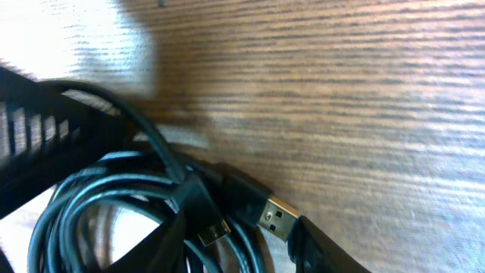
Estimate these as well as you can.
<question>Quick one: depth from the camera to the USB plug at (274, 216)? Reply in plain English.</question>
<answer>Roughly 9.6 cm from the viewpoint.</answer>
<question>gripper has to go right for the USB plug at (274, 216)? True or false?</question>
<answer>true</answer>
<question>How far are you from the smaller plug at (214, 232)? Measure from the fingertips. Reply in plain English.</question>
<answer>Close to 1.0 cm.</answer>
